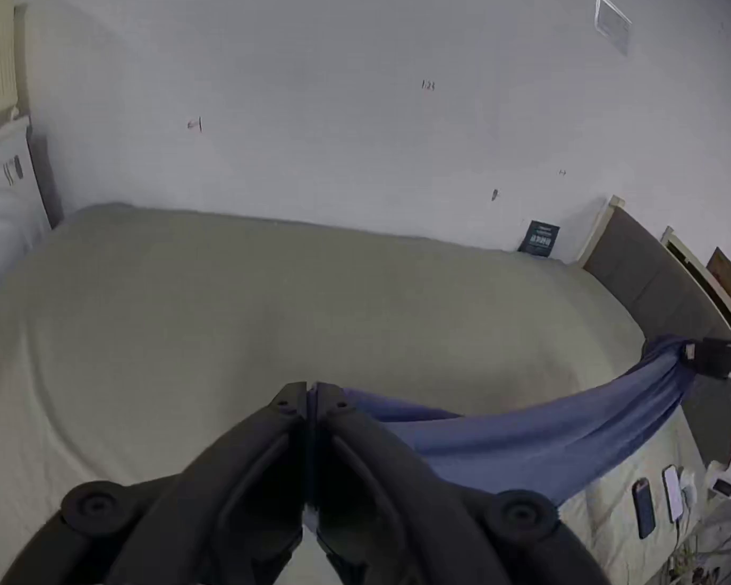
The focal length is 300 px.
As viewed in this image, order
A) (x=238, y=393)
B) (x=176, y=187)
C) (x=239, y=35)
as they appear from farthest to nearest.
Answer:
(x=176, y=187) → (x=239, y=35) → (x=238, y=393)

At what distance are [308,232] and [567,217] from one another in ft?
3.418

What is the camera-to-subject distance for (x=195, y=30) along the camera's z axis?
48.3 centimetres

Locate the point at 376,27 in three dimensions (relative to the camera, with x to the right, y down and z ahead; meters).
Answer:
(0.061, -0.666, 0.570)

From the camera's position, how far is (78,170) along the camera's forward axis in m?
0.649

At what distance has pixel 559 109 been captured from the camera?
75.9 centimetres

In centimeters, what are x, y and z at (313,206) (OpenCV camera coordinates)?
(-15.9, -26.9, 90.5)

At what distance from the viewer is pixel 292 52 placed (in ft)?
1.923

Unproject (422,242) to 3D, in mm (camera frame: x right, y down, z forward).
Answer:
(189, -163, 979)

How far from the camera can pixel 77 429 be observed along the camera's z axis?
0.947 feet

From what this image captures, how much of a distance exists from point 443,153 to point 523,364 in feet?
2.062

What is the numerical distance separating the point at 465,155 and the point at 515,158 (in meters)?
0.193

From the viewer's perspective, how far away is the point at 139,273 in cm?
56.2

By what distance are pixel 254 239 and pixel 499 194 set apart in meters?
0.823

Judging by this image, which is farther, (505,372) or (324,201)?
(324,201)

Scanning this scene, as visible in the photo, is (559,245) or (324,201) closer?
(324,201)

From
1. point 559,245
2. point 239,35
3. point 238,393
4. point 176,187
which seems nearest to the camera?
point 238,393

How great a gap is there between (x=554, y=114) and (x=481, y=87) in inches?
12.16

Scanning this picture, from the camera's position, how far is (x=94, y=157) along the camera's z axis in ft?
2.097

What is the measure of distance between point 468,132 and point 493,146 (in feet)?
0.347

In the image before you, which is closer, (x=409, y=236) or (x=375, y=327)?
(x=375, y=327)

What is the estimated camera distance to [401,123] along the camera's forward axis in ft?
2.498

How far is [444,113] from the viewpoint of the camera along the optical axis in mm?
753
